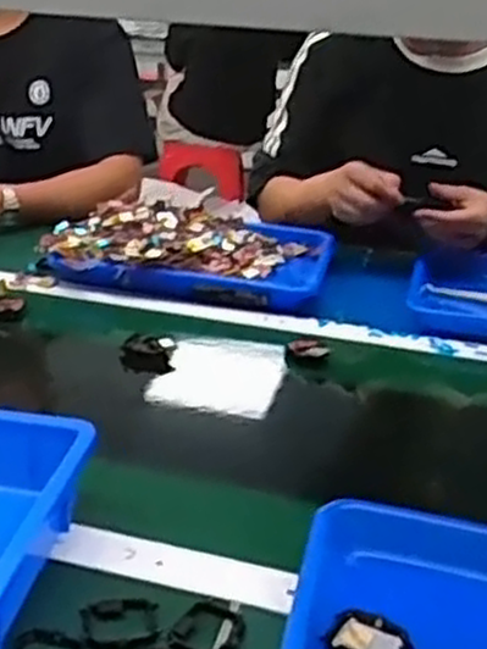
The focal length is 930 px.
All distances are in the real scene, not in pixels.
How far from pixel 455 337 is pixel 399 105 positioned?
333 mm

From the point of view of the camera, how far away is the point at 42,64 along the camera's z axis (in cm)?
130.1

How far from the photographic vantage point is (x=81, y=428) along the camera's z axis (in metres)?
0.651

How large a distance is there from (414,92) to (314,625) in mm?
742

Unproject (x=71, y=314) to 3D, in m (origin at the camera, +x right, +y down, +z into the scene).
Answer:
(-0.201, -0.013, 1.075)

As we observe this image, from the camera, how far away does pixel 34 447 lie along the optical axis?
2.170ft

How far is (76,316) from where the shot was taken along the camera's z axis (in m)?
1.073

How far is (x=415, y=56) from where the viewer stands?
1.100 m

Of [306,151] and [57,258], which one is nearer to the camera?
[57,258]

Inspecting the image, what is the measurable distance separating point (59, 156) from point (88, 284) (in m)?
0.375

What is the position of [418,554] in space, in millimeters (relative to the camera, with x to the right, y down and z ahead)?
(112, 147, 619)

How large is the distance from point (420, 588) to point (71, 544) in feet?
0.756

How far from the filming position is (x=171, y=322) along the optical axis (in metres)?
1.033

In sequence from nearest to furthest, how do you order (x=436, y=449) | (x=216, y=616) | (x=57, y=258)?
1. (x=216, y=616)
2. (x=57, y=258)
3. (x=436, y=449)

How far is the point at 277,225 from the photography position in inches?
45.66

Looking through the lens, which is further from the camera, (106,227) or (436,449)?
(436,449)

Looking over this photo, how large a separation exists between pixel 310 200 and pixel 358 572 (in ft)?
1.921

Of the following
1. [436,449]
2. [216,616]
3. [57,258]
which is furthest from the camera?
[436,449]

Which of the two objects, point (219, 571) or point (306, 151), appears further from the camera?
point (306, 151)

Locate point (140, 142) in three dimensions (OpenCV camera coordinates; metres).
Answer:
(-0.151, -0.269, 1.342)

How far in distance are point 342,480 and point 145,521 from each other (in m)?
0.597

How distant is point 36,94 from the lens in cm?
131.8

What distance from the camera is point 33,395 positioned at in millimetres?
1581
